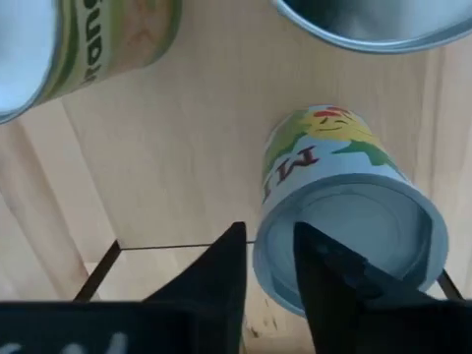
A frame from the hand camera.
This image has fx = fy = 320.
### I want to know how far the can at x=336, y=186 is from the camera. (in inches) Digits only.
4.3

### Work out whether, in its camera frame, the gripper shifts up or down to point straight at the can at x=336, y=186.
up

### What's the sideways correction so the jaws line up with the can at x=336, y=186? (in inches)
0.8 to the right

